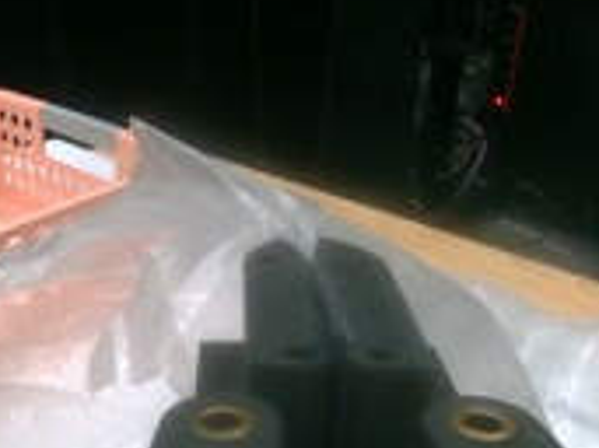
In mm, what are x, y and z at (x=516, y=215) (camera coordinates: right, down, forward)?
(561, -19, 2029)

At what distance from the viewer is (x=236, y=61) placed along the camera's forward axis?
1.581 m

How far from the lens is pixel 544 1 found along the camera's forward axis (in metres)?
1.042

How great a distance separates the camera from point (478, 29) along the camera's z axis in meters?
2.050

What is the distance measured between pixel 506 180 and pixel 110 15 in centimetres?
117.1

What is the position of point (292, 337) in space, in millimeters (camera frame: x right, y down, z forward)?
(-1, 13, 86)

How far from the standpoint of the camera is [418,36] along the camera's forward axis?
5.657ft

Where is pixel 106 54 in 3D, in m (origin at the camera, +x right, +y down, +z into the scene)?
(-0.351, -0.307, 1.386)

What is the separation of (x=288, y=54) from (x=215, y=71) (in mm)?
157

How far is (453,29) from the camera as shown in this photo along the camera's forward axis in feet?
6.668

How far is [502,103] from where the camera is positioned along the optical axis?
6.813 feet

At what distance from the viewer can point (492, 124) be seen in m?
2.061

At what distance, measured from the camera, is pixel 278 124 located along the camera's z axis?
1651mm

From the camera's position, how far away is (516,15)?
2.016 meters

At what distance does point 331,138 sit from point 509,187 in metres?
0.610

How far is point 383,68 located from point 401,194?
32.0 cm
